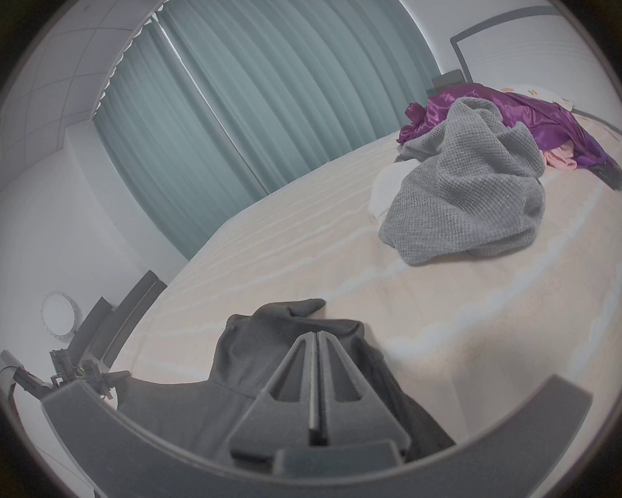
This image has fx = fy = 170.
Tell me how far into the scene the spot at (x=295, y=172) sits, measured from the camera. I need it in cm. A rough figure will do. Use a full sentence. The spot at (x=295, y=172) appears at a camera distance of 132 centimeters.
Please compare the spot at (x=274, y=129) and the spot at (x=306, y=235) and say which is nearer to the camera. Use a full sentence. When the spot at (x=274, y=129) and the spot at (x=306, y=235) are compared by distance to the camera, the closer is the spot at (x=306, y=235).
The spot at (x=327, y=280) or the spot at (x=294, y=221), which one's closer? Use a full sentence. Checking the spot at (x=294, y=221) against the spot at (x=327, y=280), the one with less depth is the spot at (x=327, y=280).
Tell me the distance from the viewpoint to the spot at (x=376, y=309). I need it in cm. A rough figure will do. Use a full sentence. The camera is separated from the spot at (x=376, y=309) by 14 centimeters.
What is the depth value of the spot at (x=252, y=251) (cm)? A rough figure will do. Use a full sentence. The z-distance from the camera to the spot at (x=252, y=251) is 39 centimeters.
